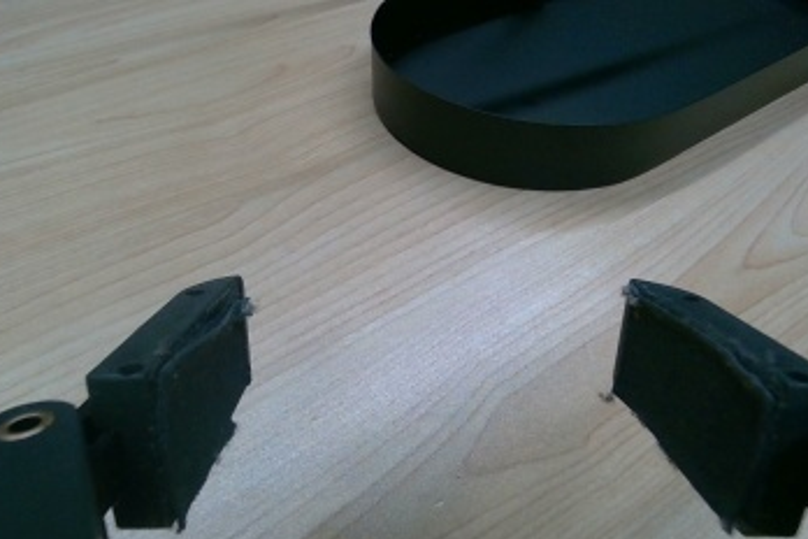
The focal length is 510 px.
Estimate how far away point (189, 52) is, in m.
0.286
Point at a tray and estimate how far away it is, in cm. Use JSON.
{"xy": [539, 149], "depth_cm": 19.4}
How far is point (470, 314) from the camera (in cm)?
16.8
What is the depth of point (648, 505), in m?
0.129
